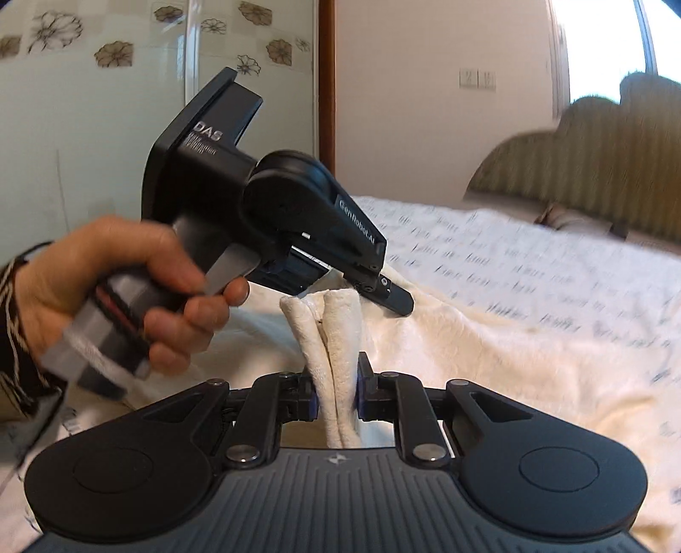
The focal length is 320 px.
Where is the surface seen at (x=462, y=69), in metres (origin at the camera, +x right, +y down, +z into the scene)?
(0.512, -0.953, 1.057)

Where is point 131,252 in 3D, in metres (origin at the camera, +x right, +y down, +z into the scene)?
(-0.090, -0.016, 0.113)

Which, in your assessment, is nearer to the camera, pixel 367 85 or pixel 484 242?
pixel 484 242

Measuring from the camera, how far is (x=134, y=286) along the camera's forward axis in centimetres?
12.0

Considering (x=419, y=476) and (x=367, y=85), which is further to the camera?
(x=367, y=85)

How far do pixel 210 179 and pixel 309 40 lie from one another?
1536mm

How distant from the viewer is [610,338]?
0.738ft

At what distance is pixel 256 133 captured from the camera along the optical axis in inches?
43.95

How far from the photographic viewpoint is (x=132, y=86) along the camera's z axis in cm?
64.2

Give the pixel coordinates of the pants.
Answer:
(336, 336)

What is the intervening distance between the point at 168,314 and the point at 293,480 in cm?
10.6

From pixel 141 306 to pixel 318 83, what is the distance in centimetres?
156.3

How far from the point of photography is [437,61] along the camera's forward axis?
3.553 ft

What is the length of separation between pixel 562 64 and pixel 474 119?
0.526 m

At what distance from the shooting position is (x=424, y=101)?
3.898 ft

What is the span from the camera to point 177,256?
4.81 inches

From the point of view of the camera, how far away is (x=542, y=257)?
0.407 metres

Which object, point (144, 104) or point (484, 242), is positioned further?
point (144, 104)
